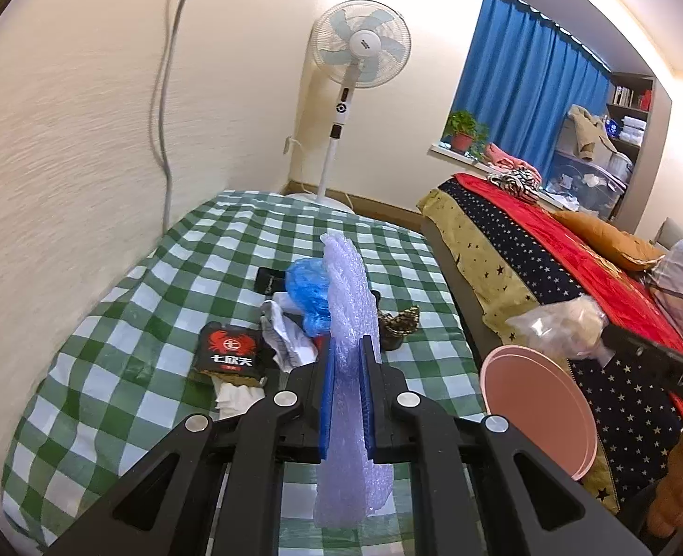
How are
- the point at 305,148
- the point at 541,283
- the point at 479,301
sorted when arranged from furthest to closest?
1. the point at 305,148
2. the point at 479,301
3. the point at 541,283

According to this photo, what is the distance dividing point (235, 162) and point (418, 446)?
72.2 centimetres

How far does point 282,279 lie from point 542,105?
267.0cm

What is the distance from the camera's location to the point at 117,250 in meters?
0.28

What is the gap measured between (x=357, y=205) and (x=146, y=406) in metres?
1.57

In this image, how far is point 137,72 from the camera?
194 mm

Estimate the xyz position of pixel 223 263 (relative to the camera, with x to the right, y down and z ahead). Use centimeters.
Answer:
(-16.6, -2.0, 38.1)

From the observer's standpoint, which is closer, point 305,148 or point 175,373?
point 175,373

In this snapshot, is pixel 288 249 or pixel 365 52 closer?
pixel 288 249

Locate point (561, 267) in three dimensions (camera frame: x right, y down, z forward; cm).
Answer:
(44.7, -1.8, 46.2)

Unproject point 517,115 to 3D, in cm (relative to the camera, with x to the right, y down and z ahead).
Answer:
(145.6, -134.0, 178.2)

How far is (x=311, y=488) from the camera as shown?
0.594 ft

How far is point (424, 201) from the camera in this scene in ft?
4.17

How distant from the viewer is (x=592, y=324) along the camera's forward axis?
0.15m

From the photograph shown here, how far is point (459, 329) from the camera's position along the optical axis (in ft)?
1.24

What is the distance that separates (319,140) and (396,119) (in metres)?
0.44

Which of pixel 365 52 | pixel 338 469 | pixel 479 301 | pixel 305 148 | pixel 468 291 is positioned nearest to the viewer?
pixel 338 469

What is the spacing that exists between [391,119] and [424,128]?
7.64 inches

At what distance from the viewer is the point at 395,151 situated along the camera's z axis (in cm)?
148.6

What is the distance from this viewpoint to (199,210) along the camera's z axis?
0.49 metres

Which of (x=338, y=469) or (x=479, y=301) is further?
(x=479, y=301)

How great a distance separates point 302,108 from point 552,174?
2216mm

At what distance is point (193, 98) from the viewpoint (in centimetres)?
33.6
